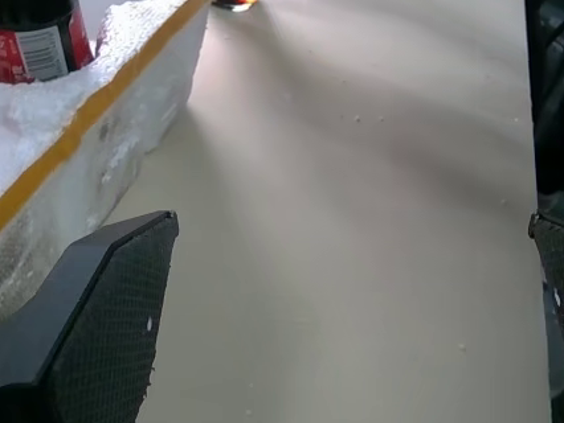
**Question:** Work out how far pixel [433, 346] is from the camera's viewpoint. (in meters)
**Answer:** Depth: 0.270 m.

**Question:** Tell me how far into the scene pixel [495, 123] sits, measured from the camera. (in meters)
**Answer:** Its depth is about 0.409 m.

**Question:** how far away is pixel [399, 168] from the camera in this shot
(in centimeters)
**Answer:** It's 35.2 cm away.

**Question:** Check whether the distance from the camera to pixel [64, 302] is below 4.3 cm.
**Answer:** No

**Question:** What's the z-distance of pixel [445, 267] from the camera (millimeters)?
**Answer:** Estimated at 305 mm.

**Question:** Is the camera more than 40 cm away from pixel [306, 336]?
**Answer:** No

